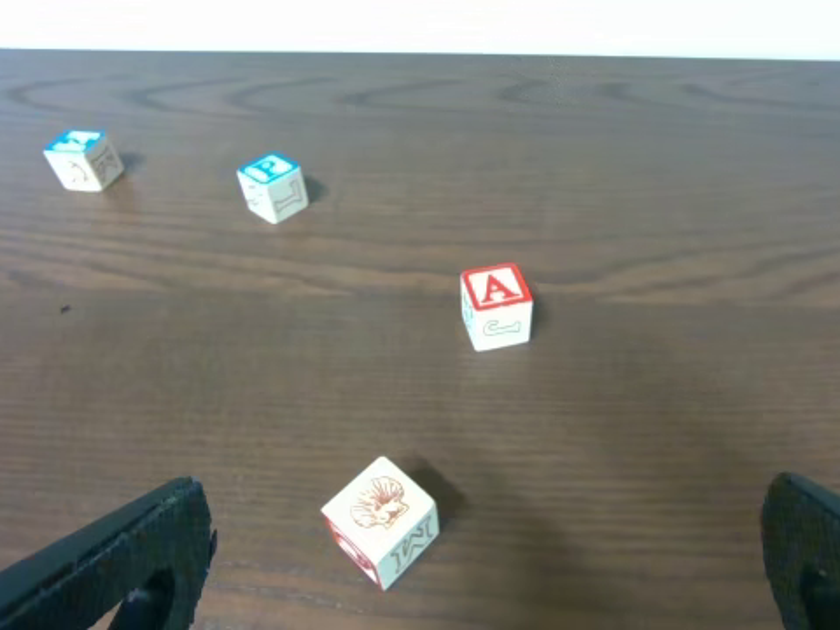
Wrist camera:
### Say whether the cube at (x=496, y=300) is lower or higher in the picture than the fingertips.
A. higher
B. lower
A. higher

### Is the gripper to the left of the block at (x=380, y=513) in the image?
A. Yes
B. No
B. No

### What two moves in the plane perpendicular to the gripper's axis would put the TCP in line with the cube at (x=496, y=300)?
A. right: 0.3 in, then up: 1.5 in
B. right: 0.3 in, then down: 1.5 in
B. right: 0.3 in, then down: 1.5 in

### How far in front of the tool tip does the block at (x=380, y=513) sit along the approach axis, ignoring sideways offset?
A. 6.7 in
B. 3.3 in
B. 3.3 in

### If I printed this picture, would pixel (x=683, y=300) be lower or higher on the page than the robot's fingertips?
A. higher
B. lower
A. higher

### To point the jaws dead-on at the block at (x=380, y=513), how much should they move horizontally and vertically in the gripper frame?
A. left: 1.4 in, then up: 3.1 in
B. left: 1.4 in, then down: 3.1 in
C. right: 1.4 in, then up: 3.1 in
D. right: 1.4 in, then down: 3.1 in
B. left: 1.4 in, then down: 3.1 in

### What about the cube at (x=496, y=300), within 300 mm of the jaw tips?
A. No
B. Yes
B. Yes

